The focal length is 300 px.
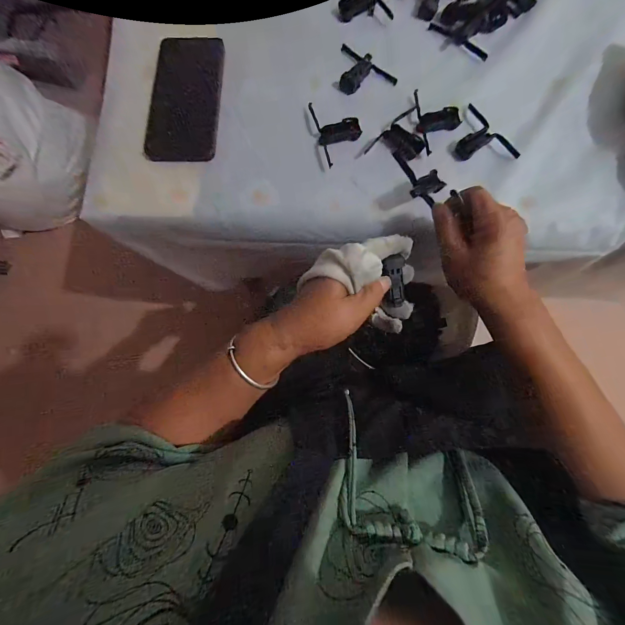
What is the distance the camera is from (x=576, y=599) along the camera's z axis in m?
0.150

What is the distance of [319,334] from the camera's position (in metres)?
0.240

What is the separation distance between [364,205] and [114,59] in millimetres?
347

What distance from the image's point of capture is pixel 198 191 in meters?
0.328

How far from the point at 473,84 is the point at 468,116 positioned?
0.049m

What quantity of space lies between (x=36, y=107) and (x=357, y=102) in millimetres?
810

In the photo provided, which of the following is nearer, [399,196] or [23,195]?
[399,196]

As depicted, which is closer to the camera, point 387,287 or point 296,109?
point 387,287

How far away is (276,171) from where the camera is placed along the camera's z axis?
0.334m

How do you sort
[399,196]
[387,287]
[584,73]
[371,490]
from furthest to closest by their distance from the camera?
[584,73] > [399,196] > [387,287] > [371,490]

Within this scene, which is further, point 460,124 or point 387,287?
point 460,124

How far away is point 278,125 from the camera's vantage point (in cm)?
34.8

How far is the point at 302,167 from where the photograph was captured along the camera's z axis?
338mm

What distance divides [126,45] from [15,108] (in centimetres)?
55.0

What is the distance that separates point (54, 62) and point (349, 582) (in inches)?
55.75

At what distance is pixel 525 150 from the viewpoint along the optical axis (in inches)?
13.15

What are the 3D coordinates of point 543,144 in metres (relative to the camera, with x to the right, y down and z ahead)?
(0.261, -0.190, 0.337)

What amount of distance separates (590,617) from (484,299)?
20.2cm

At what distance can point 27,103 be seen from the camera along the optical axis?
0.682 m

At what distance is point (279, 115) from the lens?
1.155ft

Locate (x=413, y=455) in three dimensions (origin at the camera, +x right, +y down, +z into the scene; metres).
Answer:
(0.082, 0.116, 0.240)

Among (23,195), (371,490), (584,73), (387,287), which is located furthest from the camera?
(23,195)

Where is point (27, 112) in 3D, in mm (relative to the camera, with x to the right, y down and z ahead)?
(-651, -458, 681)
